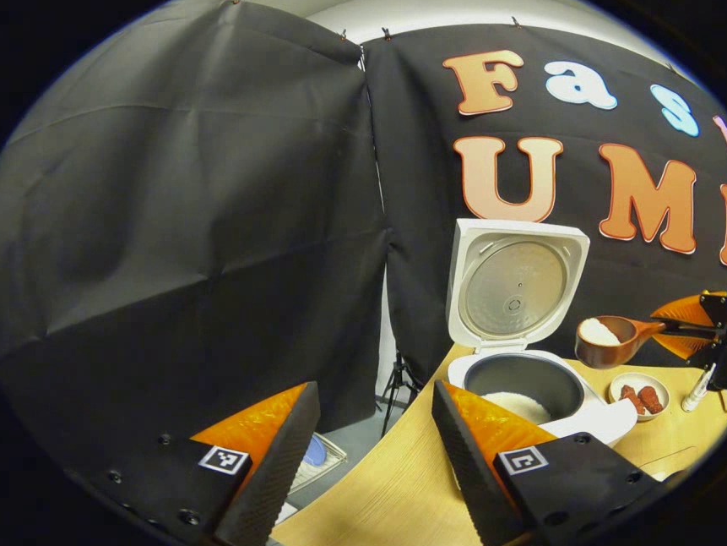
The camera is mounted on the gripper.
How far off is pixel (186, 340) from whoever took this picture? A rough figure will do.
The depth is 42 cm.
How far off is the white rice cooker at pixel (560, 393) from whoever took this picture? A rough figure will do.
The depth is 33 cm.
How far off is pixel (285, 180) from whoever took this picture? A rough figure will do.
The depth is 59 cm.
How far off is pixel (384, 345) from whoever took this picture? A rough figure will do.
The depth is 116 cm.
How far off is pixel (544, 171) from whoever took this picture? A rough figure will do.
The depth is 58 cm.
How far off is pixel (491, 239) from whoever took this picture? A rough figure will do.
The depth is 36 cm.
